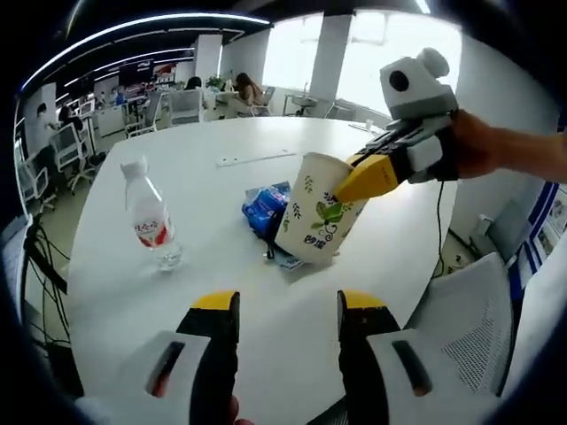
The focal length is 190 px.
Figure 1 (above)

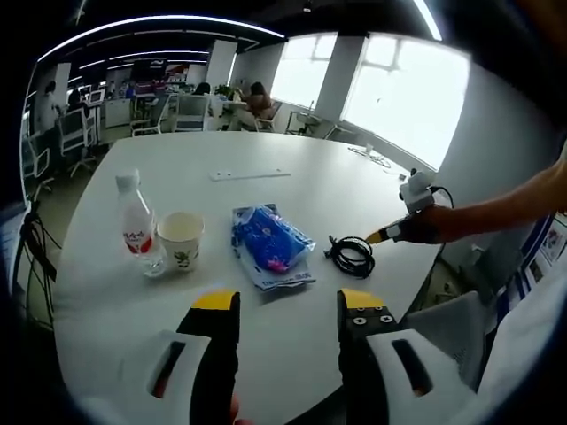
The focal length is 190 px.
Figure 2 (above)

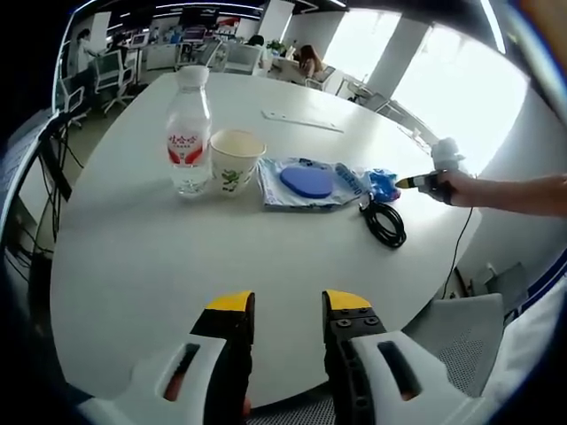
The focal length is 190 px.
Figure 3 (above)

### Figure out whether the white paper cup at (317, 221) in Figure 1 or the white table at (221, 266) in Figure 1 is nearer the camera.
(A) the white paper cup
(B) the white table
A

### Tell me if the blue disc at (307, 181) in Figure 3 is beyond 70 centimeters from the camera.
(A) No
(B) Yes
A

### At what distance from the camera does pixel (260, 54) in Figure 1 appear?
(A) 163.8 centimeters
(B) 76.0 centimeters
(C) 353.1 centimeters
C

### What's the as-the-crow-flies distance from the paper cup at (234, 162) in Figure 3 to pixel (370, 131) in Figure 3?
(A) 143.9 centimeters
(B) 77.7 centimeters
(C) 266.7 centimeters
B

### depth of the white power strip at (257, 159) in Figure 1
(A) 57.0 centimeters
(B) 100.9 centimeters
A

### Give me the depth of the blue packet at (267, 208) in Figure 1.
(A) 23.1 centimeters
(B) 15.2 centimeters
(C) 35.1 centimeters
C

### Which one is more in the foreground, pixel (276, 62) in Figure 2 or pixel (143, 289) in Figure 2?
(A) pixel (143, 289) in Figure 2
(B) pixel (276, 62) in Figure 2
A

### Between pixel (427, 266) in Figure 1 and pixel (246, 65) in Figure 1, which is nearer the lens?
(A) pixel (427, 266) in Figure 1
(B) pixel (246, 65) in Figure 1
A

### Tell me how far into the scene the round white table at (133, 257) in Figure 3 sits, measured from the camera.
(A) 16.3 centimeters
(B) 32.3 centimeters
A

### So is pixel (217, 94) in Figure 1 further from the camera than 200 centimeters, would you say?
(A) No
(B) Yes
B

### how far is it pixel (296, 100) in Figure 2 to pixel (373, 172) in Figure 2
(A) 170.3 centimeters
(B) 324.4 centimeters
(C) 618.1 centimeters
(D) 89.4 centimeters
B

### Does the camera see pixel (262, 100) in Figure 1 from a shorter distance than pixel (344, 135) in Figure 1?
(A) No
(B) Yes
A

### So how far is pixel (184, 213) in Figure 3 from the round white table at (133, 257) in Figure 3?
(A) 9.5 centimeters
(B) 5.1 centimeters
A

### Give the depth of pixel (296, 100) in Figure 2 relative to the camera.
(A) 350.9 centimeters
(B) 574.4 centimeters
A

